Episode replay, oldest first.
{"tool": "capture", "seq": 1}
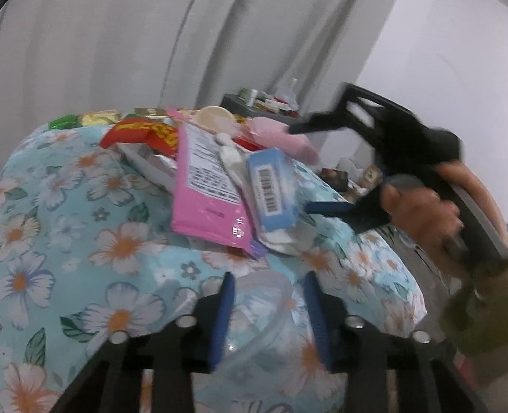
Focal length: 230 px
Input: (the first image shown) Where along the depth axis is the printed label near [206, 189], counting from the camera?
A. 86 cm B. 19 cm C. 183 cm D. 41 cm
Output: B. 19 cm
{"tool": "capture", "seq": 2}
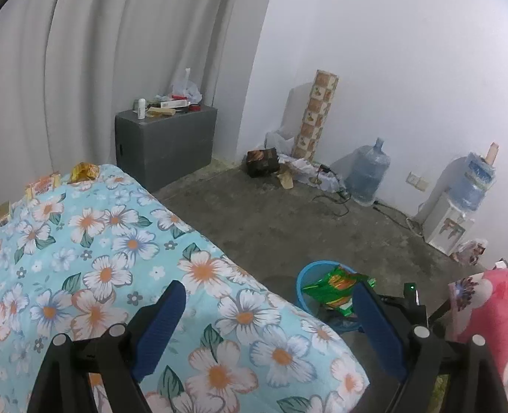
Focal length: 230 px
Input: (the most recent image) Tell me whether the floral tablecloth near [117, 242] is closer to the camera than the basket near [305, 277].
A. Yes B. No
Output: A. Yes
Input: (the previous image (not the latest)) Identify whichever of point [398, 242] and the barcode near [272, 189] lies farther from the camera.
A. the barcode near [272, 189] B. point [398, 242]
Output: B. point [398, 242]
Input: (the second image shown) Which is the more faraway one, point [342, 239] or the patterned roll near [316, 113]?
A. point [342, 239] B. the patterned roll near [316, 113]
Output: B. the patterned roll near [316, 113]
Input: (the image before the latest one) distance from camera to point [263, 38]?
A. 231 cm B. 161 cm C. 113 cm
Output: C. 113 cm
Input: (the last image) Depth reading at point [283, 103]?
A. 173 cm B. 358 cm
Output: A. 173 cm
